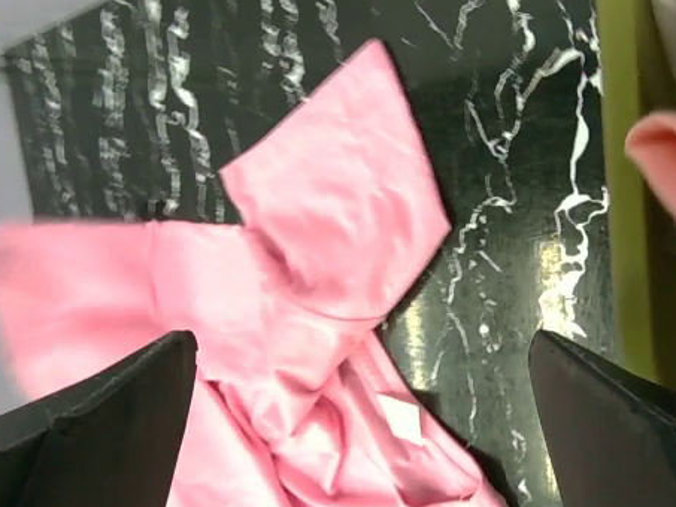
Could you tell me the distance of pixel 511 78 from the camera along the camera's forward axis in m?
0.319

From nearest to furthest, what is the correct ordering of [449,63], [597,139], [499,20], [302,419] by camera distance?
[597,139] → [499,20] → [449,63] → [302,419]

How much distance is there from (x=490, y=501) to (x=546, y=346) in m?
0.285

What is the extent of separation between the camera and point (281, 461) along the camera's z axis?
0.527 metres

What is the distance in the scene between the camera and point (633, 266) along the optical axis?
0.134 m

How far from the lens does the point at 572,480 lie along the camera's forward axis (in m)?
0.116

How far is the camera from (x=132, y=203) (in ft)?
2.012

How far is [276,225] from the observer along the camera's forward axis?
0.470m

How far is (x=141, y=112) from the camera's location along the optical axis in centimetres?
57.1

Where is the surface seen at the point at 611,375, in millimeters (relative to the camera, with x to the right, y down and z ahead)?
(51, 23, 105)

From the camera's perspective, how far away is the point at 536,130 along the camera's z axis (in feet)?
1.032

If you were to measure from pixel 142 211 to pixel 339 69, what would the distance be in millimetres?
295

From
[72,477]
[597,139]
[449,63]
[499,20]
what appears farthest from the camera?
[449,63]

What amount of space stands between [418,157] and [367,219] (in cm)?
6.1

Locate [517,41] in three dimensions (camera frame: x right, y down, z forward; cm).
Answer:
(9.7, -11.5, 31.3)

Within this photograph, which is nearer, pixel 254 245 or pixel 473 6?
pixel 473 6

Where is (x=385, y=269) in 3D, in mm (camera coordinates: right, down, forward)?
(33, 11, 403)

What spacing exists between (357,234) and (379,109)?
88 mm

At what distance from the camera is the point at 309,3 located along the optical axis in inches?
15.97

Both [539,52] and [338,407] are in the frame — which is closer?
[539,52]

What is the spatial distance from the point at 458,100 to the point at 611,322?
153mm

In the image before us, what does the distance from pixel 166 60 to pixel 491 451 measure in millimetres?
421

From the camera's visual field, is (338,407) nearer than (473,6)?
No
